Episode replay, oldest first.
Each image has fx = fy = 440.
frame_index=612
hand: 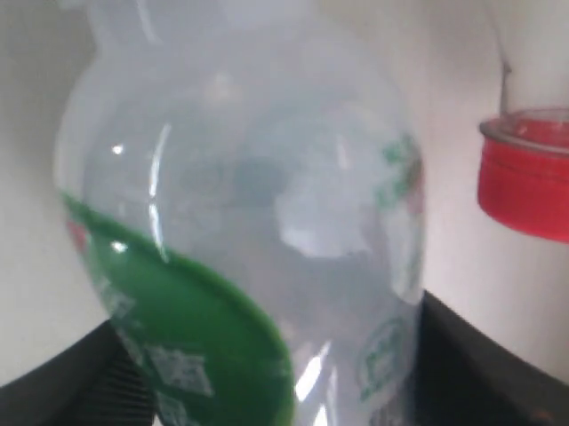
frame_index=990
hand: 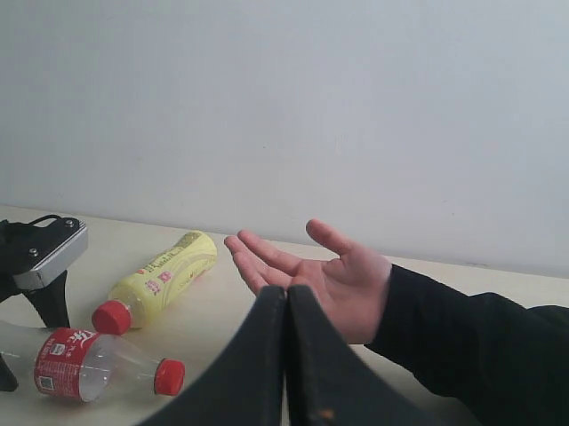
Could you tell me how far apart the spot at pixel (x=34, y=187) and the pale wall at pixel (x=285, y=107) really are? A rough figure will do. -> about 515 millimetres
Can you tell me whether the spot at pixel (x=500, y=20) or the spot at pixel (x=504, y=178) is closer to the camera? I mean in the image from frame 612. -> the spot at pixel (x=504, y=178)
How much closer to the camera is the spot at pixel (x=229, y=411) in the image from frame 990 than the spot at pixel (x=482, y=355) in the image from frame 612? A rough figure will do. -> 21 millimetres
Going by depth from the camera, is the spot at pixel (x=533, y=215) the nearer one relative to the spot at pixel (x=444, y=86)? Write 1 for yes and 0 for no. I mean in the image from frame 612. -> 1
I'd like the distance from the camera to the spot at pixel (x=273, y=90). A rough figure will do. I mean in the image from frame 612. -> about 109 millimetres
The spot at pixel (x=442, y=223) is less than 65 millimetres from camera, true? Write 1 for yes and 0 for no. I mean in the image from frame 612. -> 0
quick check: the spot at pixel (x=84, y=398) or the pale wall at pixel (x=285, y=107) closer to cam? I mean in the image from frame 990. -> the spot at pixel (x=84, y=398)
